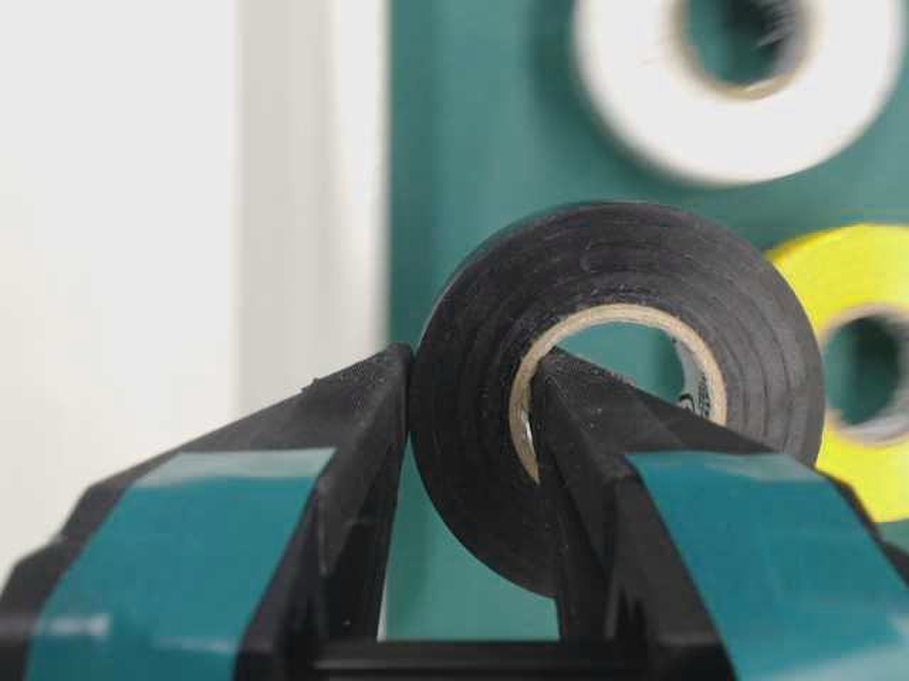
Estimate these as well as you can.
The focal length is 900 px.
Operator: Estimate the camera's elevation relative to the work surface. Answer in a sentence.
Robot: The lens's height over the work surface is 24.1 cm.
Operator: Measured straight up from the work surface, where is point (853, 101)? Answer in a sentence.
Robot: Point (853, 101) is 1.8 cm above the work surface.
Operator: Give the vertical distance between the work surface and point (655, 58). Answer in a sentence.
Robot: Measured up from the work surface, point (655, 58) is at 1.8 cm.
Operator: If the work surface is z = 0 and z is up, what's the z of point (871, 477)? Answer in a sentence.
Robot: Relative to the work surface, the height of point (871, 477) is 1.8 cm.
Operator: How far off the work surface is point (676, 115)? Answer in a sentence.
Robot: Point (676, 115) is 1.7 cm above the work surface.
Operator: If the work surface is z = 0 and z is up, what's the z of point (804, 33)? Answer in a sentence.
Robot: Relative to the work surface, the height of point (804, 33) is 1.5 cm.
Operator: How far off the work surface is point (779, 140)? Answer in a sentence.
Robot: Point (779, 140) is 1.8 cm above the work surface.
